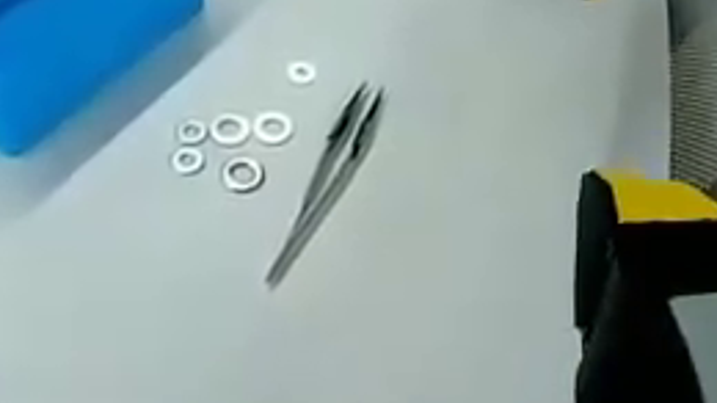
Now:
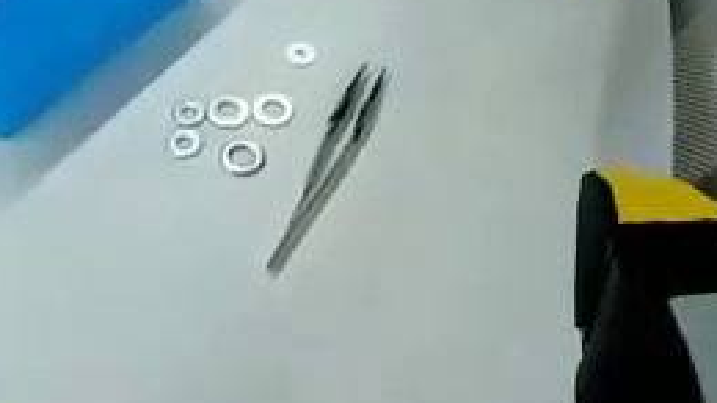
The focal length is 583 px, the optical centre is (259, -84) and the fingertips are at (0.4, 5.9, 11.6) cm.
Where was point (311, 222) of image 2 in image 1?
[309, 237]
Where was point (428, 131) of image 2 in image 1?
[430, 147]
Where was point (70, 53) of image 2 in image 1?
[76, 74]
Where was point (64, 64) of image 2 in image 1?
[71, 84]
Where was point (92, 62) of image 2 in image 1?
[99, 81]
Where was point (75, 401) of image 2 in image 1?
out of view
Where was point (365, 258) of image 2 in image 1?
[362, 271]
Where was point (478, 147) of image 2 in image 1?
[478, 164]
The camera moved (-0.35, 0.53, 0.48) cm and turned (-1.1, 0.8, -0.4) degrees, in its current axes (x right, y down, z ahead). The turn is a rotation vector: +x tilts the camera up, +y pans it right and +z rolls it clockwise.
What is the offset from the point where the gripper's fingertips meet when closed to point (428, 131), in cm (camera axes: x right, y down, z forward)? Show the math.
Match in image 1: (430, 147)
Lens distortion: too large to triangulate
Estimated depth: about 25.5 cm
Right of the camera: about 8.0 cm
Down from the camera: about 10.2 cm
Offset = (right, down, depth) - fingertips = (8.0, 10.2, 25.5) - (0.4, 5.9, 11.6) = (7.6, 4.3, 13.9) cm
Between the fingers? no
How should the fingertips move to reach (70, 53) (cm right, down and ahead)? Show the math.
Match in image 1: (76, 74)
Lens distortion: too large to triangulate
Estimated depth: about 26.1 cm
Right of the camera: about -9.0 cm
Down from the camera: about 6.5 cm
Offset = (right, down, depth) - fingertips = (-9.0, 6.5, 26.1) - (0.4, 5.9, 11.6) = (-9.4, 0.6, 14.5) cm
Between the fingers? no
